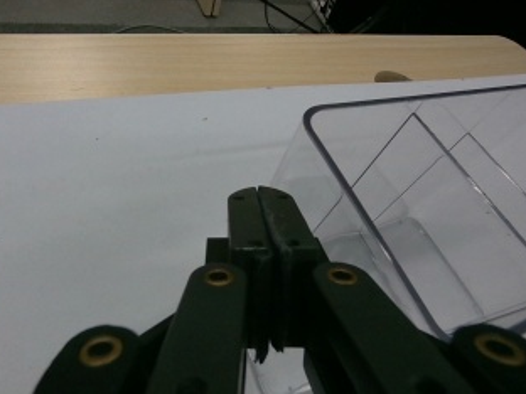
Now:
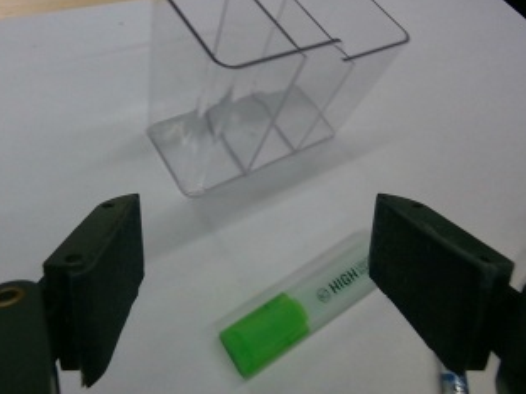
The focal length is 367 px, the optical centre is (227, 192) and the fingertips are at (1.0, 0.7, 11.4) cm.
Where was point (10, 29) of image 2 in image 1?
[73, 114]
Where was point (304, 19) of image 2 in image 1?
[480, 155]
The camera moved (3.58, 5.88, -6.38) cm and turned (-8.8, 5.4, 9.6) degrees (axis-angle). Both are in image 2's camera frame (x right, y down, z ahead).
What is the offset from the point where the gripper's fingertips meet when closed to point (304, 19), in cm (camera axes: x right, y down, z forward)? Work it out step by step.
Match in image 1: (480, 155)
Lens distortion: small
Without the rotation = (480, 155) rotated by (8.8, -5.4, -9.6) degrees = (426, 62)
Shift in x = 426 − 304 = 122 px
Pixels from centre = 426 − 227 = 199 px
Depth = (focal length × move right − pixels from centre × move ahead) / shift = (367 × 3.58 − 199 × (-6.38)) / 122 = (1313.86 − (-1269.62)) / 122 = 2583.48 / 122 = 21.2 cm
Right of the camera = (x − centre x) × depth / focal length = (304 − 227) × 21.2 / 367 = 4.4 cm
Down from the camera = (y − centre y) × depth / focal length = (19 − 192) × 21.2 / 367 = -10.0 cm
Offset = (right, down, depth) − fingertips = (4.4, -10.0, 21.2) − (1.0, 0.7, 11.4) = (3.4, -10.7, 9.8) cm
Between the fingers? no
